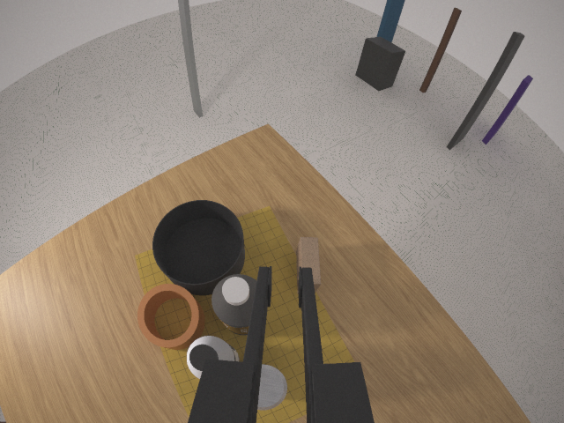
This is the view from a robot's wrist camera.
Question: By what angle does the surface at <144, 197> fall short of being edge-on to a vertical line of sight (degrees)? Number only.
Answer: 90

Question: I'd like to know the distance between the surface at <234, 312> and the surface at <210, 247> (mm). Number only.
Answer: 191

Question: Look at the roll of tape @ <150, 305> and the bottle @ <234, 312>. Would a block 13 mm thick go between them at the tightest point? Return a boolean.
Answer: true

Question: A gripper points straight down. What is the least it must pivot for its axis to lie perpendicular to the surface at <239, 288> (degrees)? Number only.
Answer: 0

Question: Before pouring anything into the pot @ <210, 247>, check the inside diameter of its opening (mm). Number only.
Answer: 144

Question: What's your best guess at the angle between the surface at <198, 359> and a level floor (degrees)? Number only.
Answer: 0

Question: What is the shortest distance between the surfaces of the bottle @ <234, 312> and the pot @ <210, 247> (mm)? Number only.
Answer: 18

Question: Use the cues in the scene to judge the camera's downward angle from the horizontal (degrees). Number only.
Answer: 58

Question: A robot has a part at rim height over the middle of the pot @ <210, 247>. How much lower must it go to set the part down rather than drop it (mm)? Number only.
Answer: 57

